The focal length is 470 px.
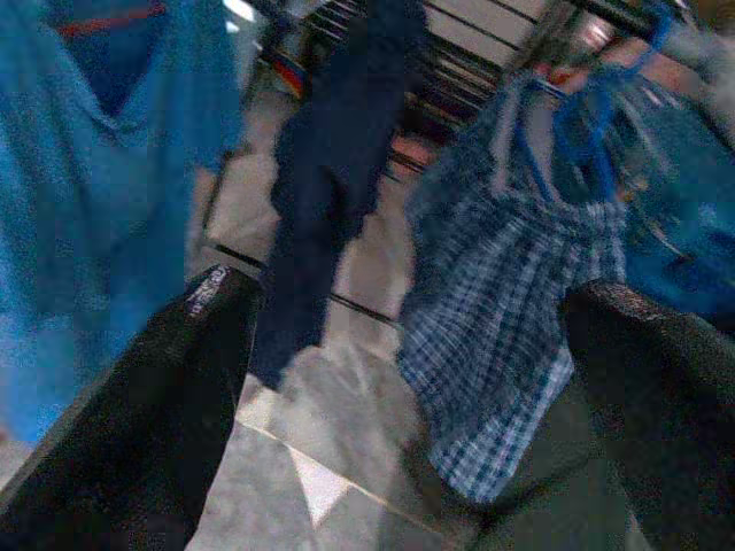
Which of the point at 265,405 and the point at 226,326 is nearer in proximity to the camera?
the point at 226,326

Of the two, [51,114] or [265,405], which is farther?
[265,405]

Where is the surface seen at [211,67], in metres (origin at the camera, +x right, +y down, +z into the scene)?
(-0.172, -0.221, 0.507)

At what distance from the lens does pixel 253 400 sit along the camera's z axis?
0.911 m

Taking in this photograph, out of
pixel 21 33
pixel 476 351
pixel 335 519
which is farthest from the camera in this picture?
pixel 335 519

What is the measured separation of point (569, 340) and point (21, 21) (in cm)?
38.0

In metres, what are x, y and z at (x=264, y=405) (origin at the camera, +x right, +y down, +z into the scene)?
(-0.205, 0.265, 0.909)

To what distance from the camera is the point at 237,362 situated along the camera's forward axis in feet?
0.278

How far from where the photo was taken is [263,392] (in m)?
0.929

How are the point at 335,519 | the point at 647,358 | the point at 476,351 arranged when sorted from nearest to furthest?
the point at 647,358 → the point at 476,351 → the point at 335,519

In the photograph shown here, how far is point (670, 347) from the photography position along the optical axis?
70 millimetres

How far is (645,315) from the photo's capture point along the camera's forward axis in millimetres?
77

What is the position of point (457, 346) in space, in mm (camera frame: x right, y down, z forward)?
(93, 80, 491)

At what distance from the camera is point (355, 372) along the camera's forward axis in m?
1.036

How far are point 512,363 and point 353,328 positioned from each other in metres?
0.707

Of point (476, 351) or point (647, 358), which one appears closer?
point (647, 358)

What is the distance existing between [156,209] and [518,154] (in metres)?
0.414

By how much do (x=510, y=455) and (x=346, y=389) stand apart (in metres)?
0.599

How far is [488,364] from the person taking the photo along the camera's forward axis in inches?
17.80

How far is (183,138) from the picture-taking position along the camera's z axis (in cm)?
51.4

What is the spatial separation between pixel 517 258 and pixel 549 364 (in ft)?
0.324

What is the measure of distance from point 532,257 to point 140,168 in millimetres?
396

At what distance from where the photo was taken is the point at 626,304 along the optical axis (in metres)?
0.083
